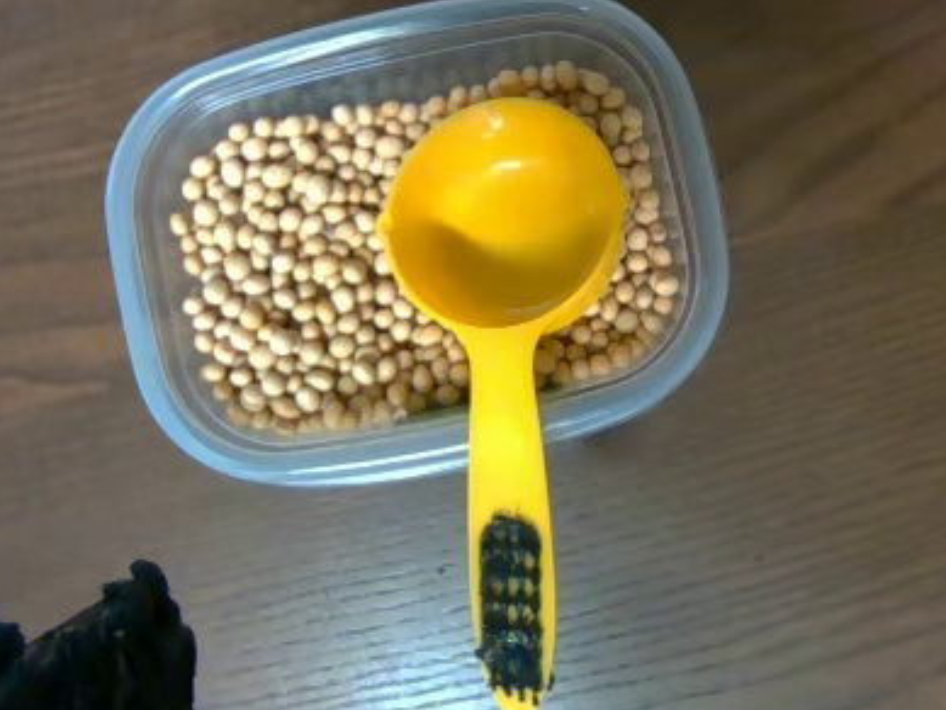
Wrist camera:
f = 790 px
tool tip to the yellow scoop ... 14.5 centimeters
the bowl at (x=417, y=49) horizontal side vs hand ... left
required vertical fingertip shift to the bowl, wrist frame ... 5.3 centimeters up
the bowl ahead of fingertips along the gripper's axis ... 15.6 centimeters
